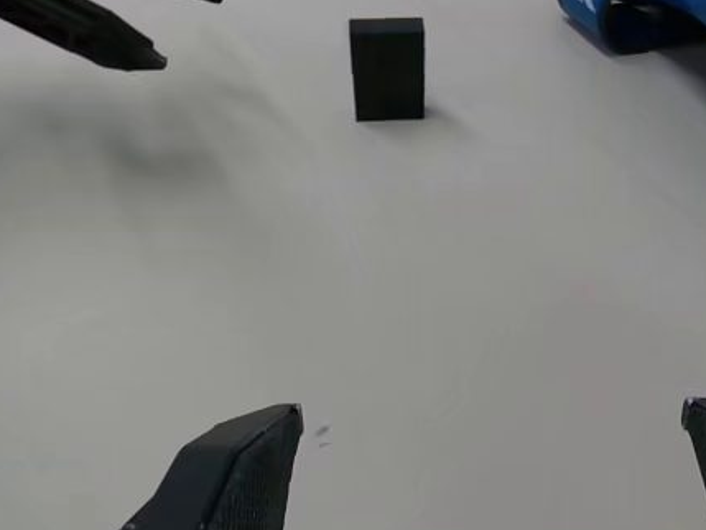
Could a parallel gripper set to 2 cm close around the box @ <390, 68>?
no
Looking at this photo, what's the depth of the box @ <390, 68>?
~35.9 cm
